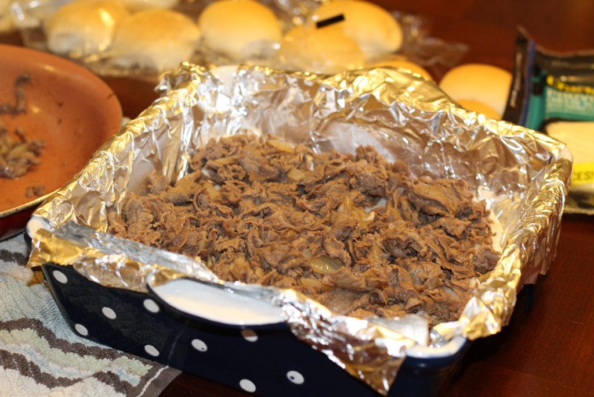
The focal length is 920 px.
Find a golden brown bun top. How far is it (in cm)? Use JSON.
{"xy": [478, 85], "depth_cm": 80.9}
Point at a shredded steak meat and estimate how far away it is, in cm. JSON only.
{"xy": [321, 227], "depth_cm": 62.6}
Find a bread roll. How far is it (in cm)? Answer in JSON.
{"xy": [155, 40], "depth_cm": 87.2}
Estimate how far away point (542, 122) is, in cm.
77.5
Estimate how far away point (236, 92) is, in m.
0.729
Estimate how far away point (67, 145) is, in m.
0.751
